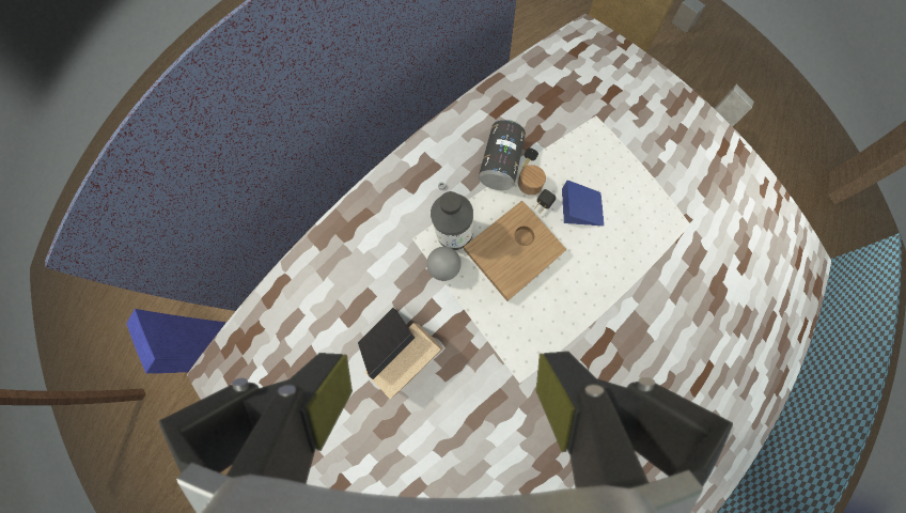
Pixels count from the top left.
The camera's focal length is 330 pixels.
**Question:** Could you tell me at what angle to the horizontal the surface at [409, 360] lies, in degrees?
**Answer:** 0 degrees

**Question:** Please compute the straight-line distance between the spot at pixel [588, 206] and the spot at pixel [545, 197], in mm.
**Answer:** 84 mm

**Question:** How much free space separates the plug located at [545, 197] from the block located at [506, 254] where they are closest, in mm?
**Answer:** 11 mm

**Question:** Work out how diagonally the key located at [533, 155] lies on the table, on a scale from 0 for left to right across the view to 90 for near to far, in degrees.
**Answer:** 59 degrees

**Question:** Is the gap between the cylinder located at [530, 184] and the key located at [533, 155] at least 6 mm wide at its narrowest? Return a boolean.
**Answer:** true

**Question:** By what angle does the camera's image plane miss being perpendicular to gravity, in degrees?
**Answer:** 14 degrees

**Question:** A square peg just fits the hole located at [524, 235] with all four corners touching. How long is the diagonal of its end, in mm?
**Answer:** 35 mm

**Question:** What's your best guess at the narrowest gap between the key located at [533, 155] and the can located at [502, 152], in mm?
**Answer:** 17 mm

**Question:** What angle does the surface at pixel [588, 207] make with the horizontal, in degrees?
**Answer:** 25 degrees

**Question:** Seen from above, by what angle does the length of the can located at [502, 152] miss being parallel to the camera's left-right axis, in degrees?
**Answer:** 75 degrees

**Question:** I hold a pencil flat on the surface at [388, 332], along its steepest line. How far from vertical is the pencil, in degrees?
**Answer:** 37 degrees

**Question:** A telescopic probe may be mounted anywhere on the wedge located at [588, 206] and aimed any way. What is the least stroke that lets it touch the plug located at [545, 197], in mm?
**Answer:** 17 mm

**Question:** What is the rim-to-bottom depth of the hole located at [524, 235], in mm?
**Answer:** 17 mm

